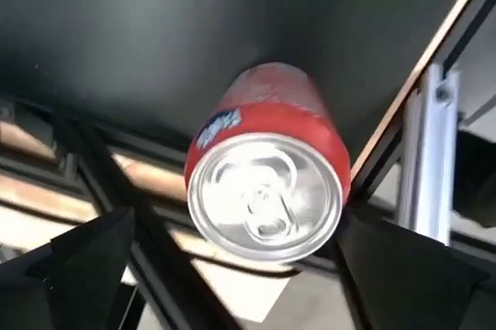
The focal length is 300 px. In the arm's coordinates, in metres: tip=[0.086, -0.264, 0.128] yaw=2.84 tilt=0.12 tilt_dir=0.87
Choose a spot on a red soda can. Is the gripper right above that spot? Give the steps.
Red soda can: at (266, 188)
Going straight down, the gripper lands at: (234, 218)
Offset right in the picture ~ 0.010 m
Offset up in the picture ~ 0.017 m
Picture right, in the arm's axes = (cos(yaw), sin(yaw)) = (cos(2.84), sin(2.84)) = (-0.955, 0.297)
Picture up, in the arm's axes = (-sin(yaw), cos(yaw)) = (-0.297, -0.955)
Move = offset right * picture right + offset up * picture up = 0.010 * (-0.955, 0.297) + 0.017 * (-0.297, -0.955) = (-0.015, -0.013) m
Target = tip + move = (0.086, -0.264) + (-0.015, -0.013) = (0.071, -0.277) m
Distance to move = sqrt((-0.015)**2 + (-0.013)**2) = 0.01985 m
Lined up (within 0.02 m)? 0.01985 < 0.02, so yes
